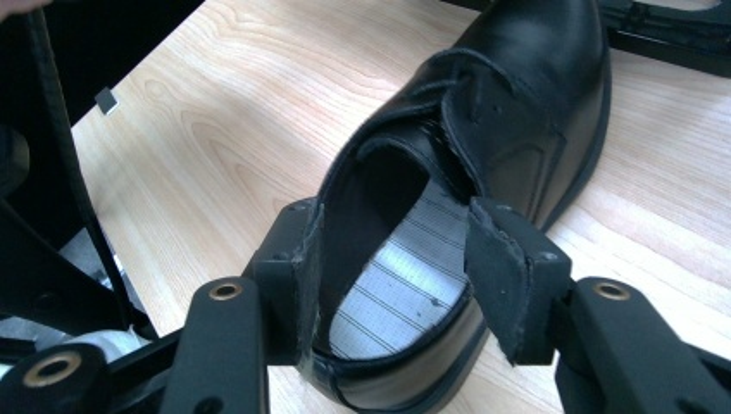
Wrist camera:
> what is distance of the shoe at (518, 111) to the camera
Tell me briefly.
Estimated at 15.9 cm.
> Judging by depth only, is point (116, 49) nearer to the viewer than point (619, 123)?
no
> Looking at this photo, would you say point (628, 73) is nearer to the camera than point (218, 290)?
no
